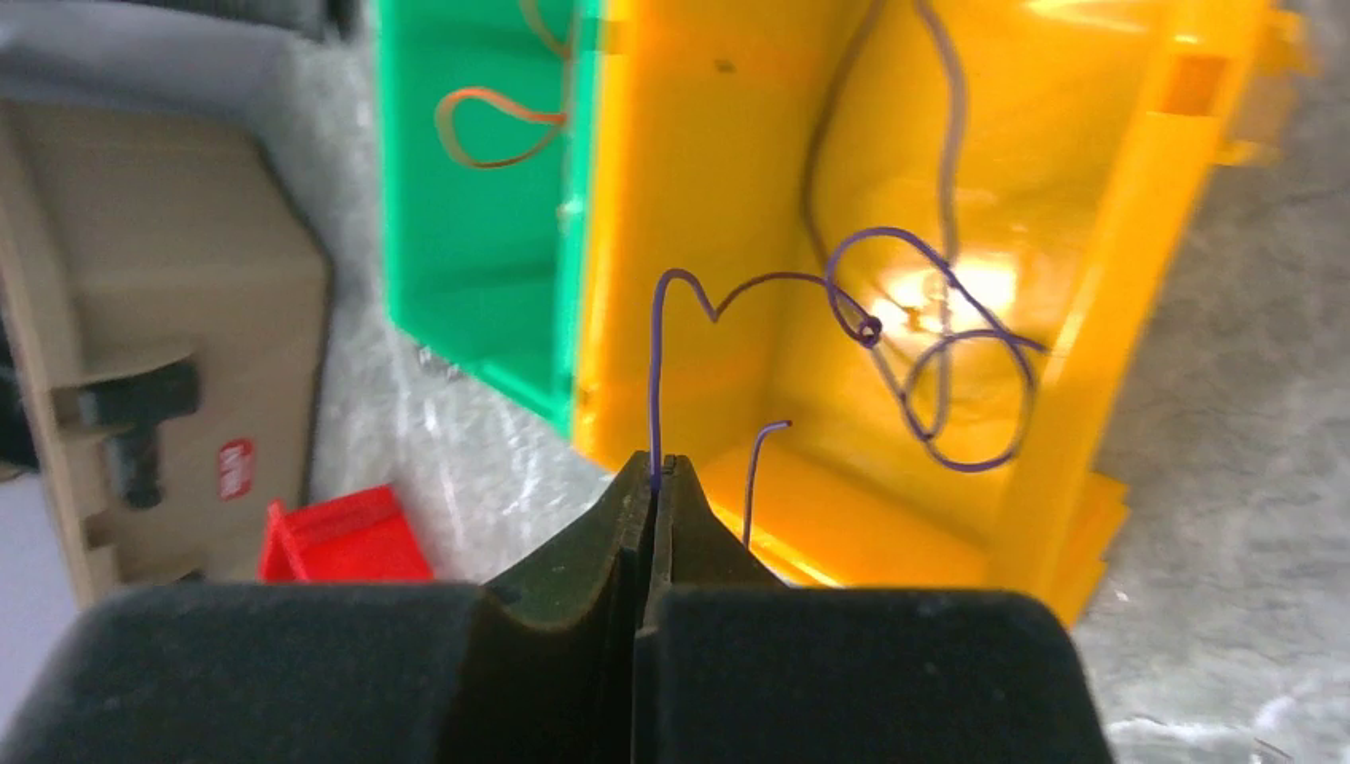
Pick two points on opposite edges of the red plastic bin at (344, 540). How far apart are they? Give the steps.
Physical size ≈ 10.0 cm
Edge pixels: (266, 534), (413, 534)
Size in the image = 413 - 266 = 147 px
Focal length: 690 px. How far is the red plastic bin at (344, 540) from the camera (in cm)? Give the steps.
Depth = focal length · physical size / size in the image = 690 · 10.0 / 147 = 46.9 cm
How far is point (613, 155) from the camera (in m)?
0.160
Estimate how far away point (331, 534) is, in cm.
46.1
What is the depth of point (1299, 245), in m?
0.140
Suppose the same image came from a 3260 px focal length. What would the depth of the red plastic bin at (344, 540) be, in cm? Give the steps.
Depth = focal length · physical size / size in the image = 3260 · 10.0 / 147 = 221.8 cm
